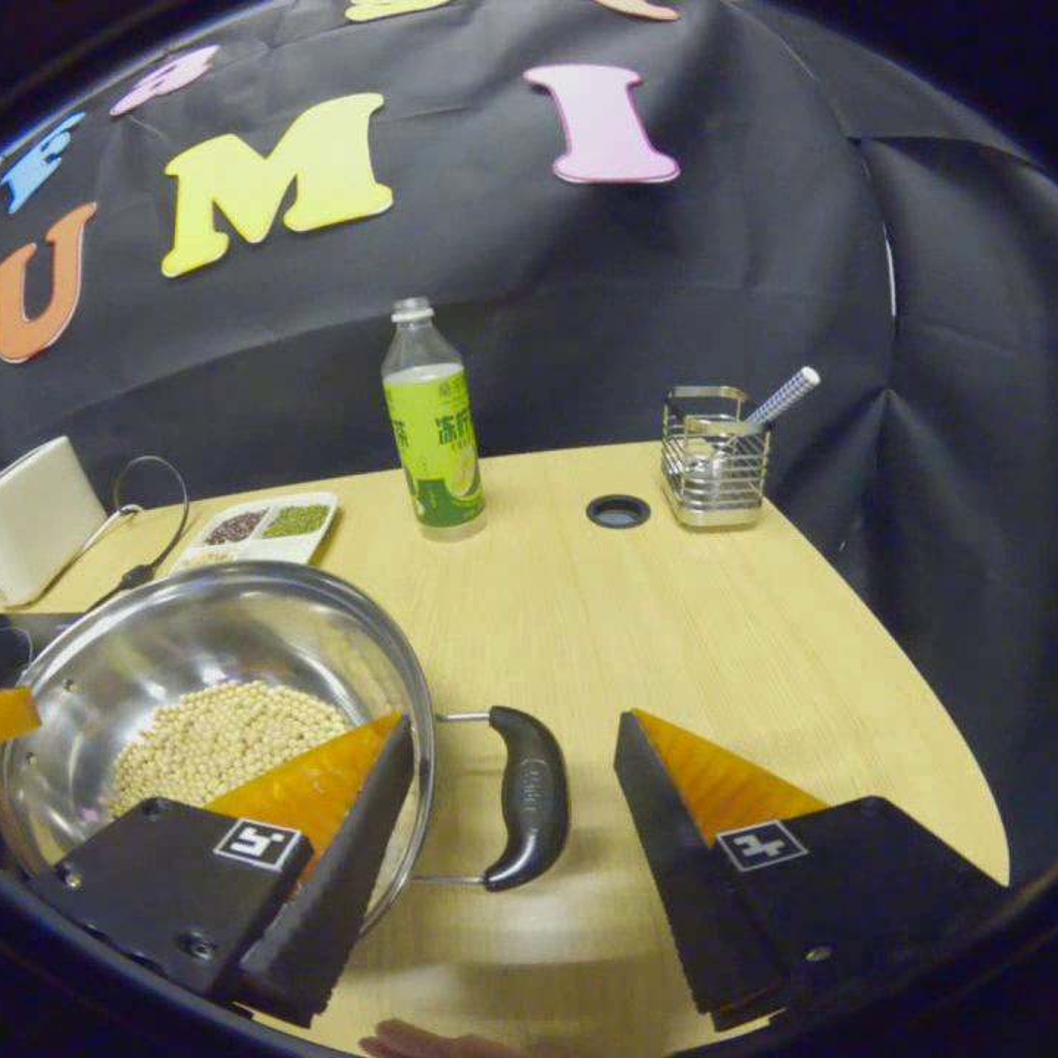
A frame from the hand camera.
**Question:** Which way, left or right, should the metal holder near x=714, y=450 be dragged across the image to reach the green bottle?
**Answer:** left

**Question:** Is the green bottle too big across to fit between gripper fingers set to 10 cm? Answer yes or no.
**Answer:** no

